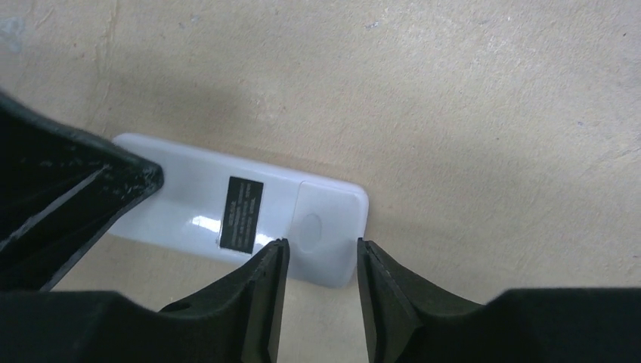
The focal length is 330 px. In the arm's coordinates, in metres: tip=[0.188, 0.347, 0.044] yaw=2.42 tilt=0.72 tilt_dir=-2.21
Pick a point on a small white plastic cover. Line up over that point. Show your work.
Small white plastic cover: pixel (312, 212)
Where the gripper would land: (324, 238)
Offset right in the image ~ -0.005 m
Offset up in the image ~ 0.013 m
Image right, in the arm's axes = (cos(yaw), sin(yaw)) = (cos(2.42), sin(2.42)) = (-0.751, 0.661)
Image up, in the arm's axes = (-sin(yaw), cos(yaw)) = (-0.661, -0.751)
Move = offset right * image right + offset up * image up = -0.005 * (-0.751, 0.661) + 0.013 * (-0.661, -0.751) = (-0.005, -0.013) m
Target = tip + move = (0.188, 0.347) + (-0.005, -0.013) = (0.183, 0.334) m
Distance to move = sqrt((-0.005)**2 + (-0.013)**2) = 0.014 m
Lined up before the move (within 0.02 m)? 0.014 < 0.02, so yes
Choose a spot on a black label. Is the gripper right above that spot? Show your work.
Black label: pixel (243, 190)
Where the gripper would land: (324, 238)
Offset right in the image ~ -0.038 m
Offset up in the image ~ 0.022 m
Image right, in the arm's axes = (cos(yaw), sin(yaw)) = (cos(2.42), sin(2.42)) = (-0.751, 0.661)
Image up, in the arm's axes = (-sin(yaw), cos(yaw)) = (-0.661, -0.751)
Move = offset right * image right + offset up * image up = -0.038 * (-0.751, 0.661) + 0.022 * (-0.661, -0.751) = (0.014, -0.042) m
Target = tip + move = (0.188, 0.347) + (0.014, -0.042) = (0.202, 0.305) m
Distance to move = sqrt(0.014**2 + (-0.042)**2) = 0.044 m
Lined up (within 0.02 m)? 0.044 >= 0.02, so no
